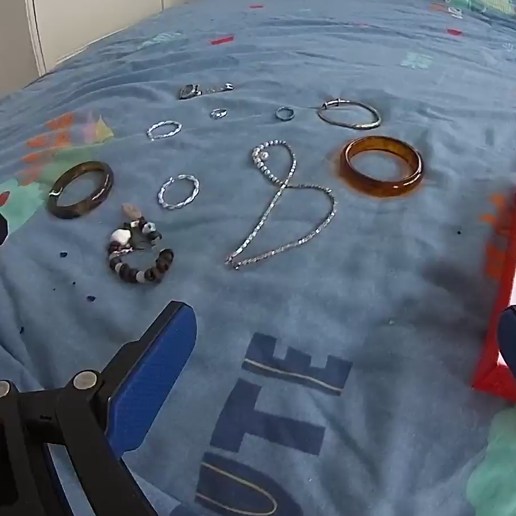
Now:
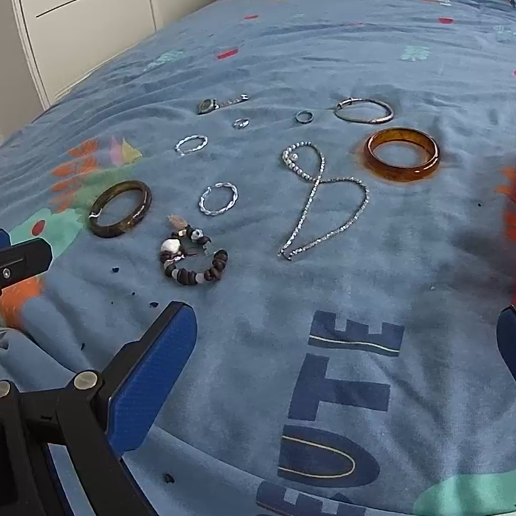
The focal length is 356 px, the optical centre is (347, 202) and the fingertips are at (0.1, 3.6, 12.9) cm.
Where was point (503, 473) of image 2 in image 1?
out of view
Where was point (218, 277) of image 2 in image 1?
[159, 278]
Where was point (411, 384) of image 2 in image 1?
[349, 431]
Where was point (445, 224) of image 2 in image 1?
[416, 251]
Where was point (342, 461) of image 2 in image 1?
[263, 500]
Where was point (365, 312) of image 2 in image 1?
[310, 341]
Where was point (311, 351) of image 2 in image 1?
[244, 376]
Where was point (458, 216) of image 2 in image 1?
[433, 243]
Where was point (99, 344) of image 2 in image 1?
[35, 331]
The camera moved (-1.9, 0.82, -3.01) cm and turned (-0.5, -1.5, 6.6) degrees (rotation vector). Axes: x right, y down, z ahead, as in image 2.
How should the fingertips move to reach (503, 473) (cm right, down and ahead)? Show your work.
In image 1: out of view, so can't triangulate
Depth by eye: about 14.1 cm
Right of the camera: about 8.8 cm
Down from the camera: about 15.2 cm
From the fingertips = (right, down, depth) - fingertips = (8.8, 15.2, 14.1) - (0.1, 3.6, 12.9) = (8.7, 11.6, 1.2) cm
Between the fingers? no
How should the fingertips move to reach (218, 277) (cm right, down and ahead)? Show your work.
In image 1: (159, 278)
Lens distortion: too large to triangulate
Depth by eye: about 24.4 cm
Right of the camera: about -9.4 cm
Down from the camera: about 5.4 cm
From the fingertips = (right, down, depth) - fingertips = (-9.4, 5.4, 24.4) - (0.1, 3.6, 12.9) = (-9.5, 1.8, 11.5) cm
Between the fingers? no
